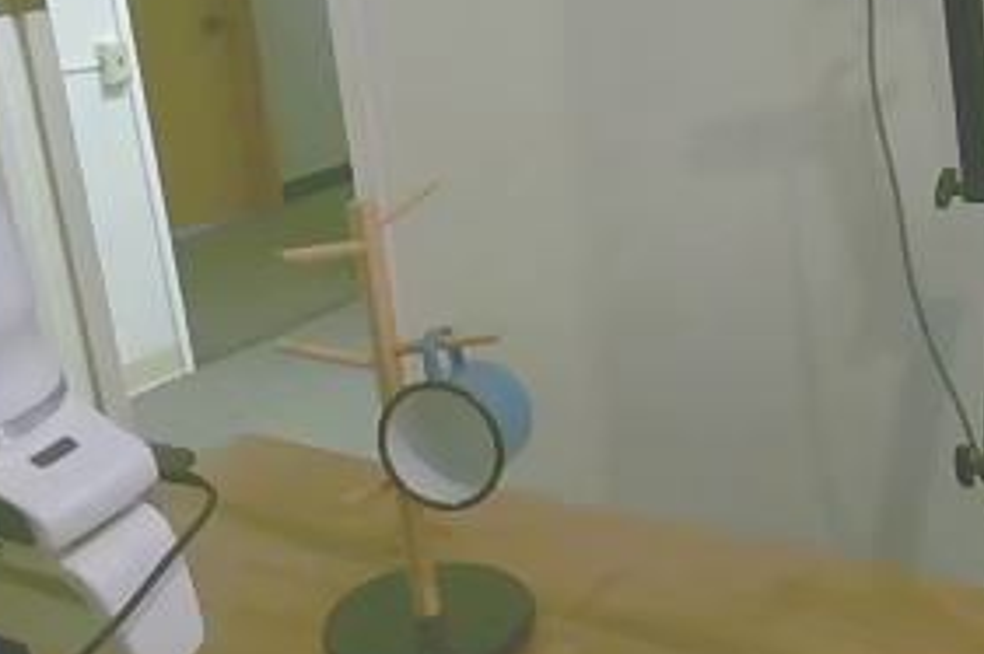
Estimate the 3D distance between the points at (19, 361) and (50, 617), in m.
0.122
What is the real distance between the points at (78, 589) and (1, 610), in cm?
7.4
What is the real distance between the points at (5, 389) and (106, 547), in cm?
8.2
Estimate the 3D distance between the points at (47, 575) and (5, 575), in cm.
3.3
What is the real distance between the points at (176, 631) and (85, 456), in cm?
8.7
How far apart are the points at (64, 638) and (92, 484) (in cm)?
9.2
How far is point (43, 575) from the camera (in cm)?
62.7
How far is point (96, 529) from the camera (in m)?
0.591
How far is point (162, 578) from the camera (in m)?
0.605
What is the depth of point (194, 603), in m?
0.618
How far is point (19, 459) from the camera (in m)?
0.601
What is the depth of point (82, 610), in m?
0.613
